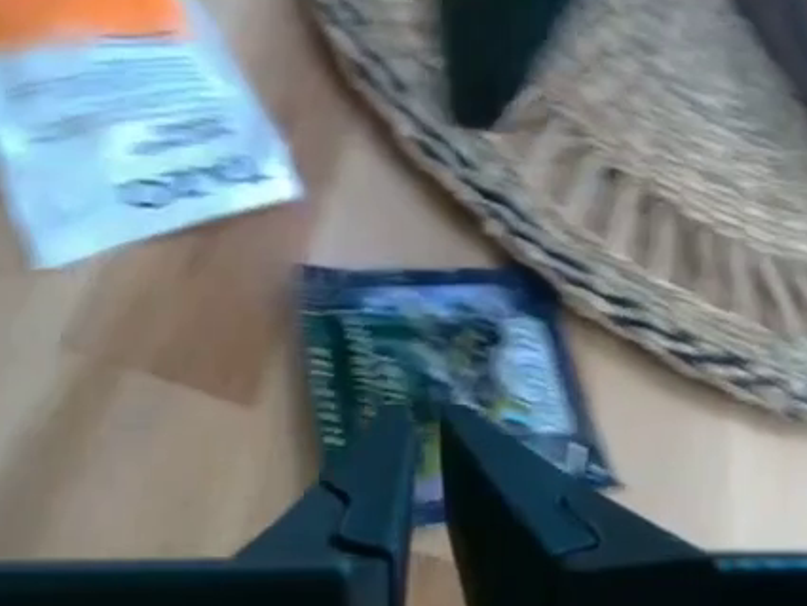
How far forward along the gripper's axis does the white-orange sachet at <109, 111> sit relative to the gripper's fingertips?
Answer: 0.066 m.
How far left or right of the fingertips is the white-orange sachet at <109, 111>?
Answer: 0.077 m left.
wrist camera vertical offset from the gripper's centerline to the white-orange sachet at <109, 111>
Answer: 0.052 m up.
